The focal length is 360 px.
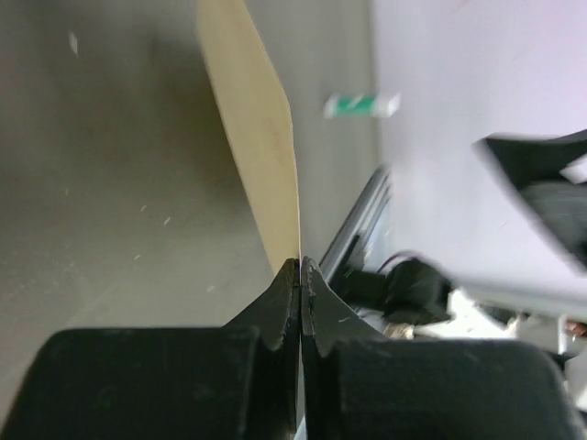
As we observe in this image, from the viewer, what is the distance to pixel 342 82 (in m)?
0.486

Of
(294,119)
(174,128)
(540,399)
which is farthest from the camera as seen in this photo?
(294,119)

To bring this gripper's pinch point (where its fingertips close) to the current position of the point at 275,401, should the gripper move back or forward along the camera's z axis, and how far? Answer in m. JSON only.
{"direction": "back", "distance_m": 0.094}

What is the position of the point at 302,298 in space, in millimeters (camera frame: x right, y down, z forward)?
(1, 21, 99)

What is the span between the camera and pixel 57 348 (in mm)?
33

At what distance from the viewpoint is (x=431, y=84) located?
625 mm

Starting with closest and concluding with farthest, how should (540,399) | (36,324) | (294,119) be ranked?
1. (540,399)
2. (36,324)
3. (294,119)

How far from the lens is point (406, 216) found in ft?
2.633

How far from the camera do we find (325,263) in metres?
0.493

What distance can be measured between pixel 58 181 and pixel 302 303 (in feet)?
0.465

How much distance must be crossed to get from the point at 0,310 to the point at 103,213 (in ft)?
0.203

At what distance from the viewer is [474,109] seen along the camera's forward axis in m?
0.621

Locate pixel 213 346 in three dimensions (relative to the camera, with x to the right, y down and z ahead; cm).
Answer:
(-0.8, 1.2, 3.3)

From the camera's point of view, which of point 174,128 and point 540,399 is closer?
point 540,399

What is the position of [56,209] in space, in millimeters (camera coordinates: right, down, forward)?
(-115, -5, 168)

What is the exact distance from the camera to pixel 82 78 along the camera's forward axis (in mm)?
173

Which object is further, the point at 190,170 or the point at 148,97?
the point at 190,170

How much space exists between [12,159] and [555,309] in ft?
3.024

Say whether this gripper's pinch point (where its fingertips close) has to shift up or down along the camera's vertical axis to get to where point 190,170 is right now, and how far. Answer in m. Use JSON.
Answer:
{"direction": "up", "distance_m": 0.054}

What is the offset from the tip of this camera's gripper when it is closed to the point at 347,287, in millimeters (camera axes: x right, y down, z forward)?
(70, 77, 370)

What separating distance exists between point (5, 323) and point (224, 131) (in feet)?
0.587

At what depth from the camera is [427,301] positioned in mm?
453

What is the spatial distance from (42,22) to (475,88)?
62.4 centimetres

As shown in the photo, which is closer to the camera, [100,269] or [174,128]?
[100,269]

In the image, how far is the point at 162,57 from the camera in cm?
21.5

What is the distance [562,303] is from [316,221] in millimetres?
639

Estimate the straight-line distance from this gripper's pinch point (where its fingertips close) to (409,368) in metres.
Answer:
0.119
